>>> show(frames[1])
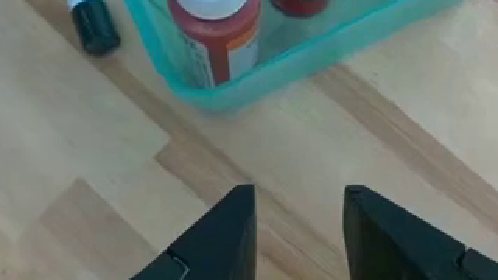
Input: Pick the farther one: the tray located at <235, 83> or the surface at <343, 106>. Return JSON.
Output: {"estimate": "surface at <343, 106>"}
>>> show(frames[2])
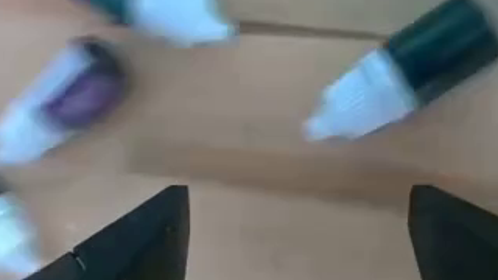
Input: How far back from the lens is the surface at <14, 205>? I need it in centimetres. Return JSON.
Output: {"estimate_cm": 16.6}
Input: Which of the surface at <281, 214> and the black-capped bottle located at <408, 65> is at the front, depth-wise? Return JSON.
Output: {"estimate": "black-capped bottle located at <408, 65>"}
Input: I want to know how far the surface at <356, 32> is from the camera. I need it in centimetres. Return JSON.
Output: {"estimate_cm": 13.3}
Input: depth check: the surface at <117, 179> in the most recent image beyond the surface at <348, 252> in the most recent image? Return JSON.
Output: {"estimate": true}
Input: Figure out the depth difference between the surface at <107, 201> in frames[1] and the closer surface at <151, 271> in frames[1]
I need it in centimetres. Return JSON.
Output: {"estimate_cm": 17.6}
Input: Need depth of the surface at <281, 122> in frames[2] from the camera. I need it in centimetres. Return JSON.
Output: {"estimate_cm": 13.9}
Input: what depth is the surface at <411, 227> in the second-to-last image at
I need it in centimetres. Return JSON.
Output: {"estimate_cm": 8.6}
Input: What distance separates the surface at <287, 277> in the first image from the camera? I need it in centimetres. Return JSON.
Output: {"estimate_cm": 23.8}
